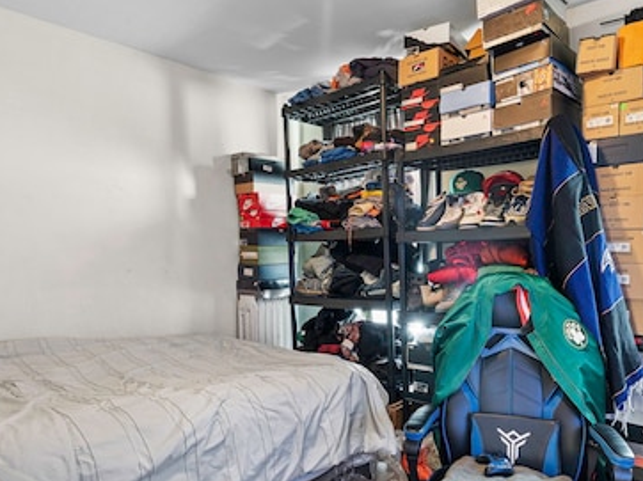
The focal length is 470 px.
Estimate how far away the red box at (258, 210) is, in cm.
342.4
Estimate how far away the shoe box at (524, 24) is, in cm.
214.8
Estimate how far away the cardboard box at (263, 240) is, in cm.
345.9
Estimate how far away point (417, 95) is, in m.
2.514
